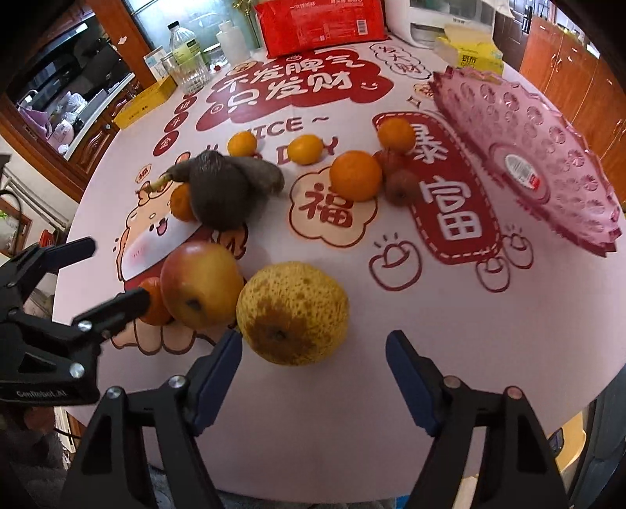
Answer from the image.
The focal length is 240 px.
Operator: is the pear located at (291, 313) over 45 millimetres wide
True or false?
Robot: True.
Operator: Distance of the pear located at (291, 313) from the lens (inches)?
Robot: About 4.9 inches.
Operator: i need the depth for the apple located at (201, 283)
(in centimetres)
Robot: About 14.4 centimetres.
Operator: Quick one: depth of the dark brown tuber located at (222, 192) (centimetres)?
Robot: About 17.7 centimetres.
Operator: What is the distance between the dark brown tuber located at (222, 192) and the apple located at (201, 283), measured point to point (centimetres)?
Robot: About 7.9 centimetres.
